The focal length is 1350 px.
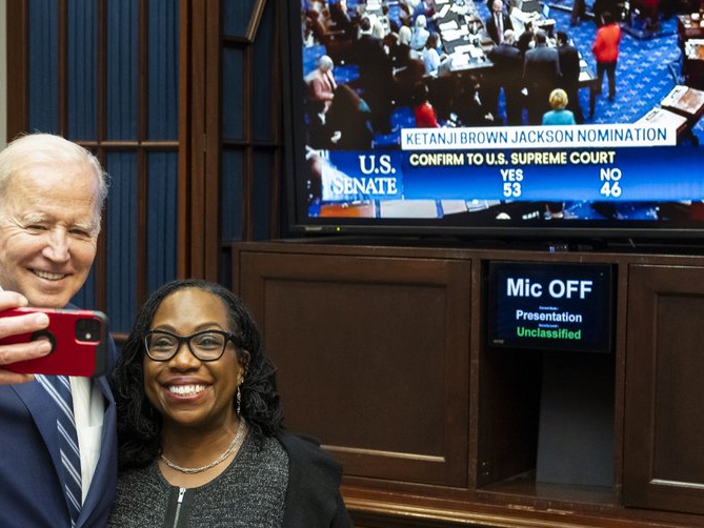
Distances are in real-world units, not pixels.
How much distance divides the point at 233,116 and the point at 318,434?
77 centimetres

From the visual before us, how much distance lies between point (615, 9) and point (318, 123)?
2.34 ft

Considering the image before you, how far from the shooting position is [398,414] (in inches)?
116

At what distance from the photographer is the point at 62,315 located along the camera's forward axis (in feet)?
4.71

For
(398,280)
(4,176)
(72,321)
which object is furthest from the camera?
(398,280)

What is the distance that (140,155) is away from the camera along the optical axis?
322 cm

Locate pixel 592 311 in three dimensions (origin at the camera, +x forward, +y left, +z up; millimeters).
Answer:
(2743, -486, -96)

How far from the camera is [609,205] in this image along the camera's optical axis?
2819mm

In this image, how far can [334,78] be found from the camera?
9.94ft

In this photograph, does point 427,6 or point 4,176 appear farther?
point 427,6

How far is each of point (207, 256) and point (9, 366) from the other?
1661 millimetres

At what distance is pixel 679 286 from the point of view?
2673 mm

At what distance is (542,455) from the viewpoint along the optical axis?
3009mm

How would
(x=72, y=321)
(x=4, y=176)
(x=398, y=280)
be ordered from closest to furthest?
(x=72, y=321) < (x=4, y=176) < (x=398, y=280)

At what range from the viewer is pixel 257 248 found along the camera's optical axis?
3.05 metres

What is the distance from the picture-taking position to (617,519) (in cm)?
271

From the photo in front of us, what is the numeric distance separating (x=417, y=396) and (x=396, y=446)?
0.40ft

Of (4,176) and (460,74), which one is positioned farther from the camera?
(460,74)

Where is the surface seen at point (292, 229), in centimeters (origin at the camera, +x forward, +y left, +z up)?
(313, 14, 8)

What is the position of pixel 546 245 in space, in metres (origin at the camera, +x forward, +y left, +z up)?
(2.98, -0.43, 0.04)

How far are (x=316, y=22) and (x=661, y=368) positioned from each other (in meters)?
1.08

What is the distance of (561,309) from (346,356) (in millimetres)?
497

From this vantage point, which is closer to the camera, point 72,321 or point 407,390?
point 72,321
